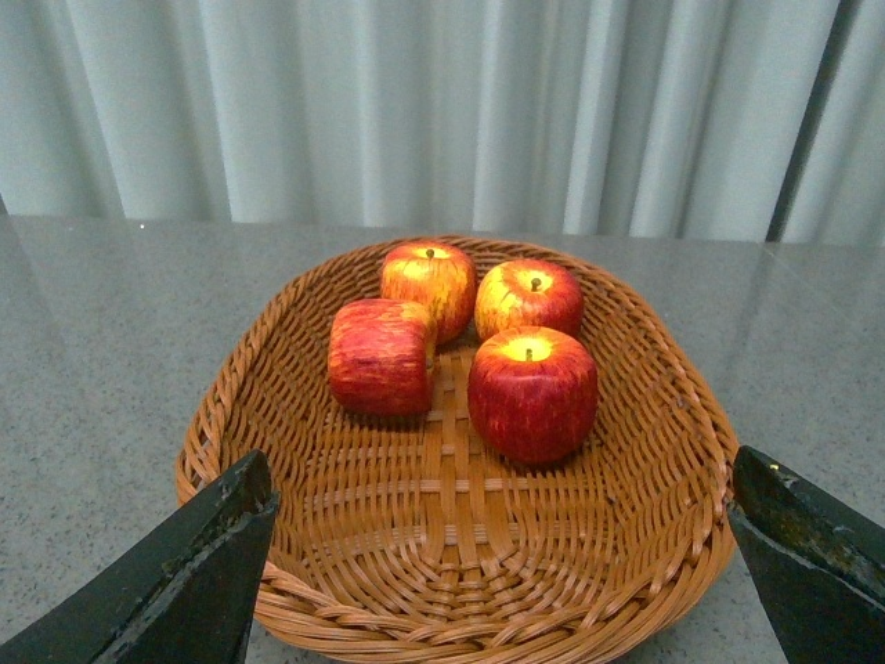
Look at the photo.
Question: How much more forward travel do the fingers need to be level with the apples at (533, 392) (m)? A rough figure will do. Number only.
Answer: 0.14

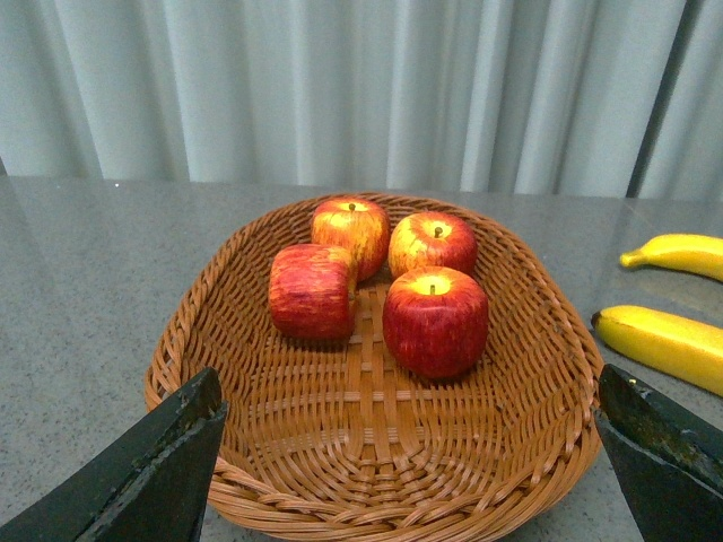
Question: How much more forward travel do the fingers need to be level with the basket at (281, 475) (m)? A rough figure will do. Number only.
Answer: 0.07

